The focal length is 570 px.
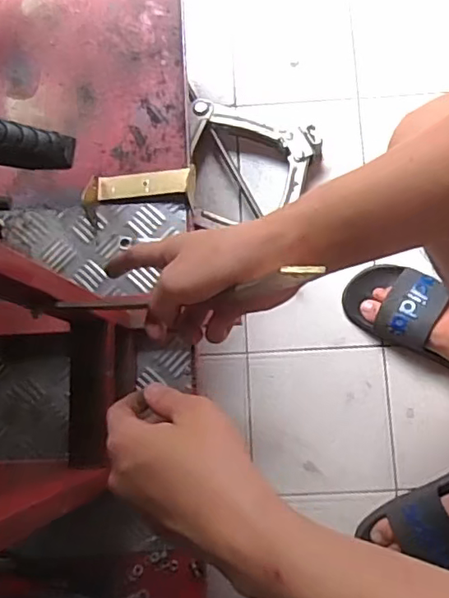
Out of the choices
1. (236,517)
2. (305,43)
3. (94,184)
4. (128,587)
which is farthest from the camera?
(305,43)

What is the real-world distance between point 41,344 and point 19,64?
36.3 centimetres

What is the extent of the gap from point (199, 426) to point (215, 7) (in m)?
0.818

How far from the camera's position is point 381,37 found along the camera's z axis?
2.954ft

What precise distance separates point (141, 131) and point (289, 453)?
0.472 meters

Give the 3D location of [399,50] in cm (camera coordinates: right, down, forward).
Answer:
(28.7, -40.9, 89.7)

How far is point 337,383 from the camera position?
2.633 ft

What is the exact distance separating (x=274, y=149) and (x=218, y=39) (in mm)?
221

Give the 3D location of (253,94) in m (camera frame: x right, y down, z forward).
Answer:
(0.047, -0.328, 0.890)

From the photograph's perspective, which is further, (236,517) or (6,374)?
(6,374)

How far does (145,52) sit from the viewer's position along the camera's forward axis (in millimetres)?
728

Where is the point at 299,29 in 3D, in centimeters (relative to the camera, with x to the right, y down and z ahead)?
(12.3, -43.9, 89.9)

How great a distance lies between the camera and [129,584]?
627 millimetres

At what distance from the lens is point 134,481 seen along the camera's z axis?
320 millimetres

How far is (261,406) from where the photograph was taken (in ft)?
2.619

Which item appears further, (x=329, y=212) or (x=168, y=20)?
(x=168, y=20)

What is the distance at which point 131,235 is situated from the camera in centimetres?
68.2

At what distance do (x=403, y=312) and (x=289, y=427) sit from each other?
0.738 feet

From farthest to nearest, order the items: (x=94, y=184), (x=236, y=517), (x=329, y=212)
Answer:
(x=94, y=184) → (x=329, y=212) → (x=236, y=517)

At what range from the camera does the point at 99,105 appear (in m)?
0.717

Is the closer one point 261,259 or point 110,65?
point 261,259

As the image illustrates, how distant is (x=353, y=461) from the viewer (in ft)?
2.584

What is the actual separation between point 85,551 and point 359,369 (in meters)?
0.418
